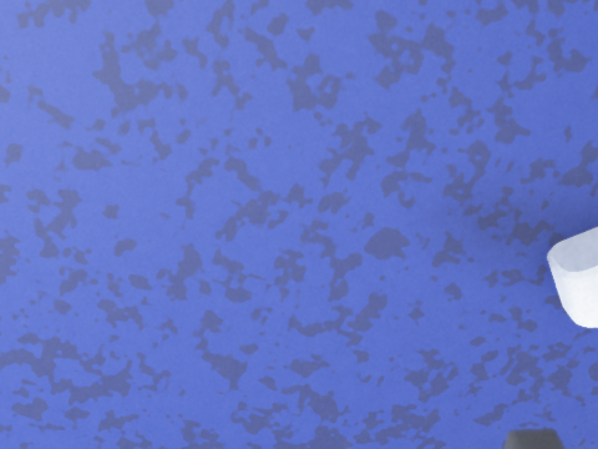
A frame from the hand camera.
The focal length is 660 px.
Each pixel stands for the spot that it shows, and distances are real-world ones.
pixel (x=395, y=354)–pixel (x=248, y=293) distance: 5.7 centimeters
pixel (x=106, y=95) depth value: 19.3 centimeters
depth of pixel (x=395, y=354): 23.3 centimeters
